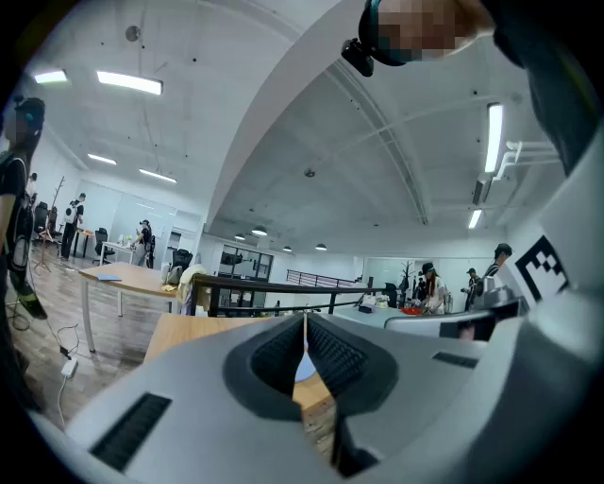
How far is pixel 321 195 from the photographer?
13.544ft

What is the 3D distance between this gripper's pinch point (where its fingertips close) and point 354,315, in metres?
1.687

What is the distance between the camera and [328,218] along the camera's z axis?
17.762ft

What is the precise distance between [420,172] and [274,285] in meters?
3.426

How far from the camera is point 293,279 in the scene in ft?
21.082

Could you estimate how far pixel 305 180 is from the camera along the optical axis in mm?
3571

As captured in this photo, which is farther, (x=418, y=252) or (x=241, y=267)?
(x=241, y=267)

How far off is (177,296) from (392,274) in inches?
235.10

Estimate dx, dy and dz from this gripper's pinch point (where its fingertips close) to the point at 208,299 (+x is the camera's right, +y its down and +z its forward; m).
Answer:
(-0.725, 0.368, 0.807)

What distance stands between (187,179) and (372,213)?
656.1cm

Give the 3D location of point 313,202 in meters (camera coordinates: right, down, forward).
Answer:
(0.357, -1.347, 4.574)

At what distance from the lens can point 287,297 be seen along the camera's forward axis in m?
7.227

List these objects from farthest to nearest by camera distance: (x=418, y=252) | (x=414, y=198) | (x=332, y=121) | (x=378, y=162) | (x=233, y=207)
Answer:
(x=233, y=207) → (x=418, y=252) → (x=414, y=198) → (x=378, y=162) → (x=332, y=121)

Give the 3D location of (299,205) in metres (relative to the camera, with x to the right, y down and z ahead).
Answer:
(-0.117, -1.327, 4.863)

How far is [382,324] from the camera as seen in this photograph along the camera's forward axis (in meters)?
1.206

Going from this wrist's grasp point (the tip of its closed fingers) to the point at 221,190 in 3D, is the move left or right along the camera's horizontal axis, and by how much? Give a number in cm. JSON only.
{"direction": "left", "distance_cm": 130.4}

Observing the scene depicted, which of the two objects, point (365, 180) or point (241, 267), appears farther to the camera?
point (241, 267)

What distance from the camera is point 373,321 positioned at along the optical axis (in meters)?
1.296

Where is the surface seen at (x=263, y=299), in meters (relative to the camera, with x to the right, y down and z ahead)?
(-2.181, 3.104, 7.450)

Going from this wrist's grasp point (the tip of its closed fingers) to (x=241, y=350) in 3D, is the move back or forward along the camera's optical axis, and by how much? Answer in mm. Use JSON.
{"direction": "back", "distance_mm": 53}

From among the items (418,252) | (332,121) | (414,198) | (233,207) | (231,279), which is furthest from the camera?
(233,207)

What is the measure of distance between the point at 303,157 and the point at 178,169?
4165 millimetres

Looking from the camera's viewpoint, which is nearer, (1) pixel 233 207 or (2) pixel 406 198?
(2) pixel 406 198

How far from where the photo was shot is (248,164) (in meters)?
3.164

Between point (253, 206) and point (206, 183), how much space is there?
192.9 centimetres

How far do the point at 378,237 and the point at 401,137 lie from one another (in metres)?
3.815

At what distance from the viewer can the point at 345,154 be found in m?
2.562
